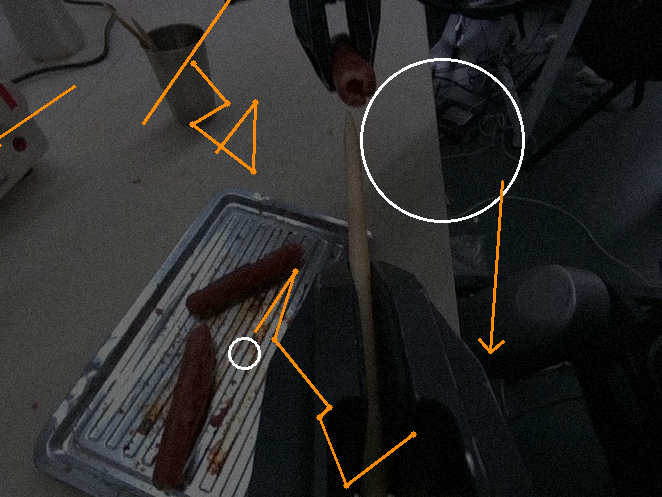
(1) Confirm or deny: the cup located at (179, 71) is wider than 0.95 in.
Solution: yes
